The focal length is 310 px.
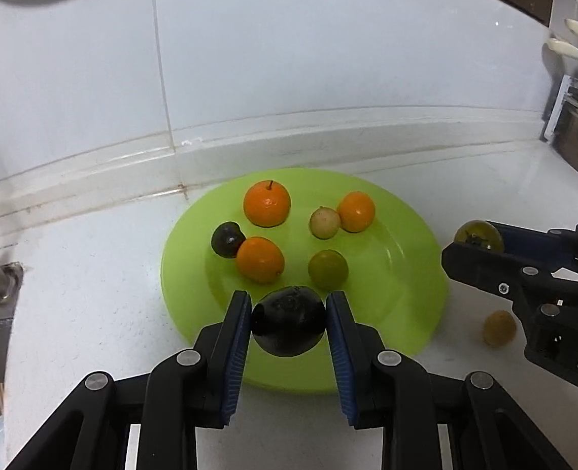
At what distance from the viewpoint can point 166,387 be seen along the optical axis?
0.212ft

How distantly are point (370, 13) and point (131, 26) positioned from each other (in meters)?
0.24

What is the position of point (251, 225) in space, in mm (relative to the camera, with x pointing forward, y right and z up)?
(269, -33, 8)

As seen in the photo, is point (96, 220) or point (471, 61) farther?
point (471, 61)

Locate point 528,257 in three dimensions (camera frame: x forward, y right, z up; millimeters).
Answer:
(124, 121, -13)

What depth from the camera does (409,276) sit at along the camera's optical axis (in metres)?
0.23

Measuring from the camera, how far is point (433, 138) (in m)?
0.39

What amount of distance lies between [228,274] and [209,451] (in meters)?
0.13

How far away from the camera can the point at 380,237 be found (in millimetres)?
263

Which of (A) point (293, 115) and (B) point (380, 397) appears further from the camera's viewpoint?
(A) point (293, 115)

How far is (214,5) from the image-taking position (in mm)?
215

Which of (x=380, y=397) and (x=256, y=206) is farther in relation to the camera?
(x=256, y=206)

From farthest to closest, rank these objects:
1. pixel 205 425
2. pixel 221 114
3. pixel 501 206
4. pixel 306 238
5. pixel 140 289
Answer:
pixel 501 206 → pixel 221 114 → pixel 306 238 → pixel 140 289 → pixel 205 425

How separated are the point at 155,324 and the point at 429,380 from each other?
191mm

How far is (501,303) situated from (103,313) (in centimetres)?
32.5

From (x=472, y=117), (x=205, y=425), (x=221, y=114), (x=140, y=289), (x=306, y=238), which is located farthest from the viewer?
(x=472, y=117)

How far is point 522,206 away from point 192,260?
39.1 centimetres

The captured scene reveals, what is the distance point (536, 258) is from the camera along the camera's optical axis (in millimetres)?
119

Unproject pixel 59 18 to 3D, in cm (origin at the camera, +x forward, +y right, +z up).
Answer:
(16.4, -20.0, 18.4)

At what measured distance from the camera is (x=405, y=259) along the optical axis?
0.24 m

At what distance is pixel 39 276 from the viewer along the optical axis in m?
0.22

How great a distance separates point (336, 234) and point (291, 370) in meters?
0.13

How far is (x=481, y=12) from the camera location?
0.934 feet
